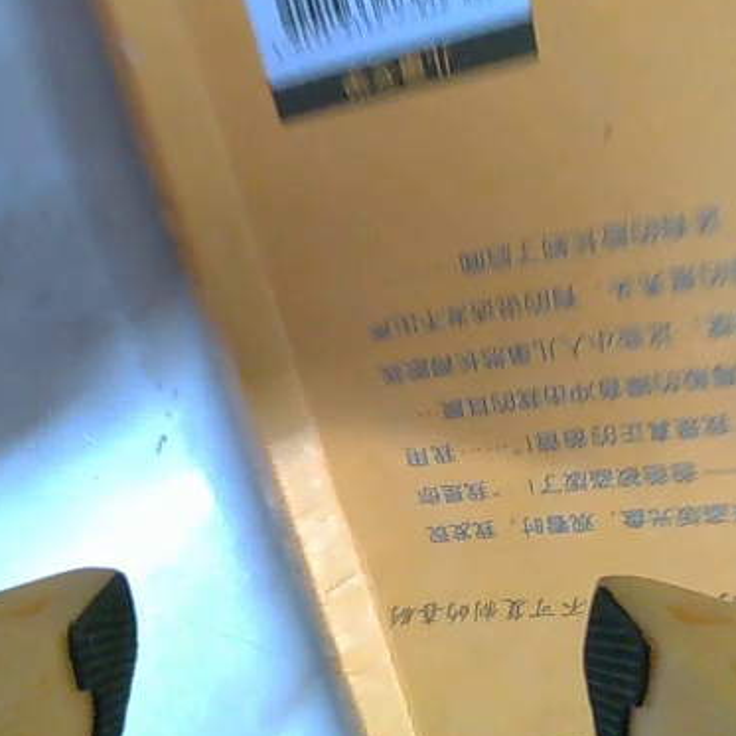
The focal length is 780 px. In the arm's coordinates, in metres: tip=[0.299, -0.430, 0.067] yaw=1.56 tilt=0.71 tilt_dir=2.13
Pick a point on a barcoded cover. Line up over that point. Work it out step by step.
Barcoded cover: pixel (624, 243)
Going straight down, the gripper lands at: (192, 503)
Gap right in the image ≈ 0.035 m
Gap up in the image ≈ 0.044 m
Image right, in the arm's axes = (cos(yaw), sin(yaw)) = (cos(1.56), sin(1.56)) = (0.011, 1.000)
Image up, in the arm's axes = (-sin(yaw), cos(yaw)) = (-1.000, 0.011)
Move = gap right * image right + gap up * image up = 0.035 * (0.011, 1.000) + 0.044 * (-1.000, 0.011) = (-0.044, 0.035) m
Goal = tip + move = (0.299, -0.430) + (-0.044, 0.035) = (0.255, -0.395) m
Length of the move = sqrt((-0.044)^2 + 0.035^2) = 0.056 m
Lined up before moving (within 0.02 m)? 0.056 >= 0.02, so no
